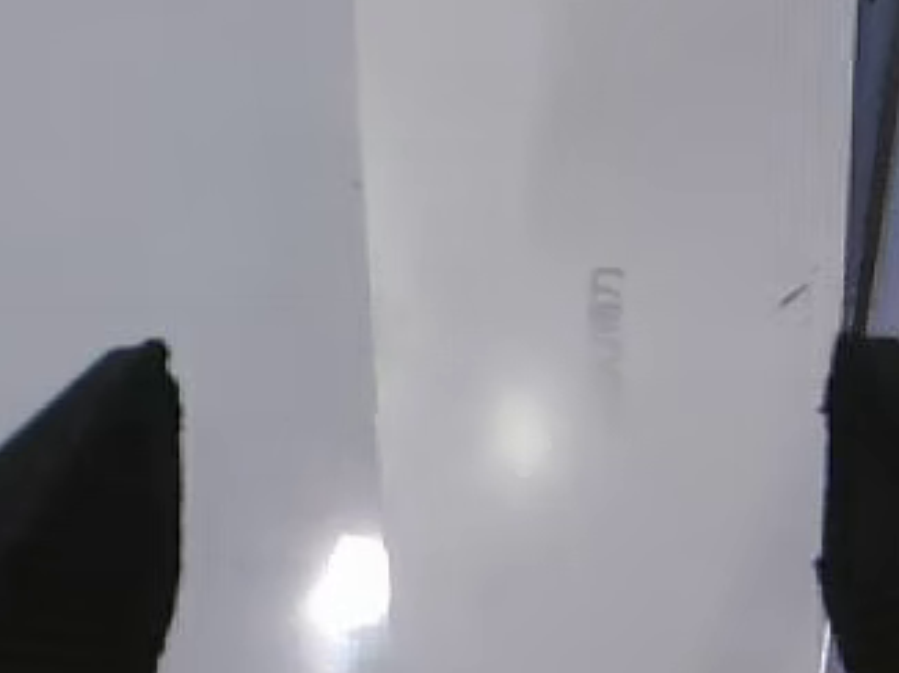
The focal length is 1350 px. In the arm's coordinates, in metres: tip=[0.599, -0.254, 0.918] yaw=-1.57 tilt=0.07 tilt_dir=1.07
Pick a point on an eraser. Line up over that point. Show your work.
Eraser: pixel (599, 255)
Spot straight below the gripper: (516, 163)
Offset right in the image ≈ 0.011 m
Offset up in the image ≈ -0.012 m
Image right, in the arm's axes = (cos(yaw), sin(yaw)) = (cos(-1.57), sin(-1.57)) = (0.001, -1.000)
Image up, in the arm's axes = (-sin(yaw), cos(yaw)) = (1.000, 0.001)
Move = offset right × image right + offset up × image up = 0.011 × (0.001, -1.000) + (-0.012) × (1.000, 0.001) = (-0.012, -0.011) m
New position = tip + move = (0.599, -0.254) + (-0.012, -0.011) = (0.587, -0.265) m
Length of the move = √((-0.012)² + (-0.011)²) = 0.016 m
Lined up before moving (within 0.02 m)? 0.016 < 0.02, so yes
